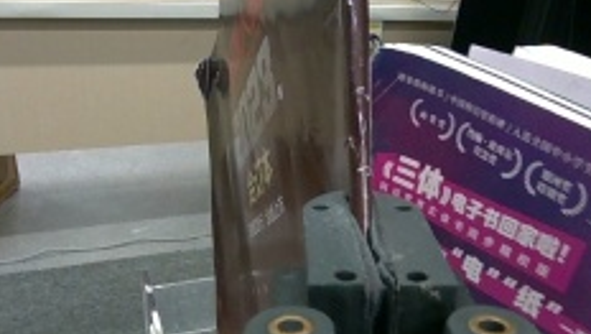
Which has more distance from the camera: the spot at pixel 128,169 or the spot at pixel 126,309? the spot at pixel 128,169
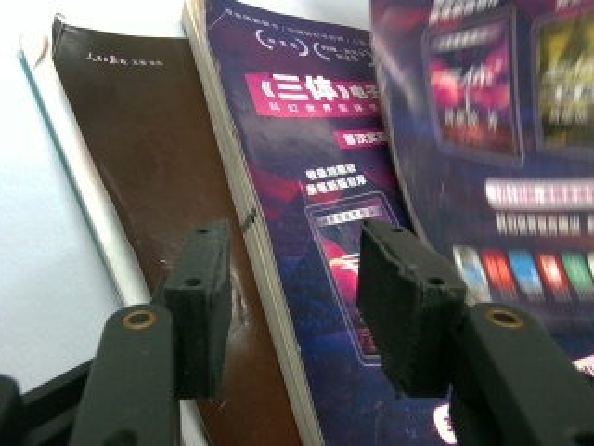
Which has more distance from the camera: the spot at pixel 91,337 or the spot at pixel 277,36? the spot at pixel 277,36
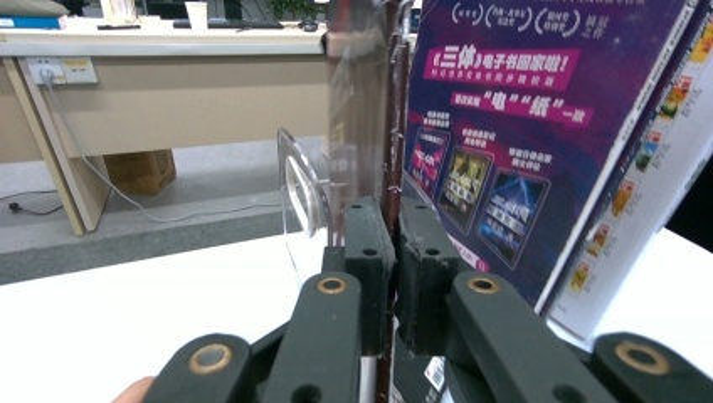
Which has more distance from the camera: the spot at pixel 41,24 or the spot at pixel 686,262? the spot at pixel 41,24
